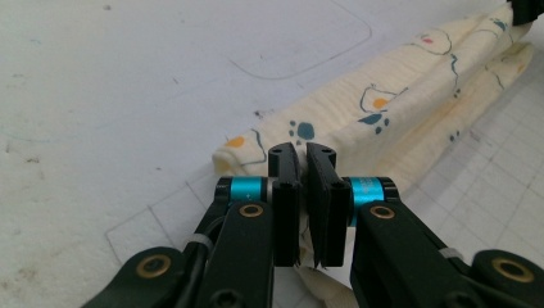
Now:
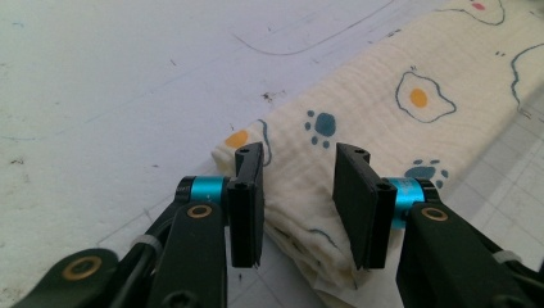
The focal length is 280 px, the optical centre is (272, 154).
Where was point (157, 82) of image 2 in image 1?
[161, 97]
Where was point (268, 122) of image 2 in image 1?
[260, 131]
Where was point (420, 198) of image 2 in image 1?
[379, 197]
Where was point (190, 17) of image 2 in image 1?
[190, 42]
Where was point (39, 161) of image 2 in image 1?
[53, 160]
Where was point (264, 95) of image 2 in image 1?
[256, 112]
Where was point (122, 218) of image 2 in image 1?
[128, 212]
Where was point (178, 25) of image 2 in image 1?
[179, 48]
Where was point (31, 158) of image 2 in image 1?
[46, 158]
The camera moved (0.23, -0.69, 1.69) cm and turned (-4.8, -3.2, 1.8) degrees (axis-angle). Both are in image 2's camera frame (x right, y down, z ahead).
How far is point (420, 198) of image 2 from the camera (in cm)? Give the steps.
Same point in image 1: (379, 197)
Lens distortion: small
With the camera's turn undone = (379, 197) rotated by (4.8, 3.2, -1.8) degrees = (397, 170)
Disparity in y = 170 − 198 = -28 px
Pixels from centre = 170 − 154 = 16 px
Depth = (focal length × move down − pixels from centre × move ahead) / disparity = (280 × (-0.69) − 16 × 1.69) / (-28) = (-193.2 − 27.04) / (-28) = -220.24 / (-28) = 7.9 cm
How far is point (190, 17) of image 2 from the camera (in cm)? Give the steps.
Same point in image 1: (190, 42)
Lens distortion: small
With the camera's turn undone = (190, 42) rotated by (4.8, 3.2, -1.8) degrees = (200, 18)
Disparity in x = 200 − 190 = 10 px
Pixels from centre = 200 − 272 = -72 px
Depth = (focal length × move right − pixels from centre × move ahead) / disparity = (280 × 0.23 − (-72) × 1.69) / 10 = (64.4 − (-121.68)) / 10 = 186.08 / 10 = 18.6 cm
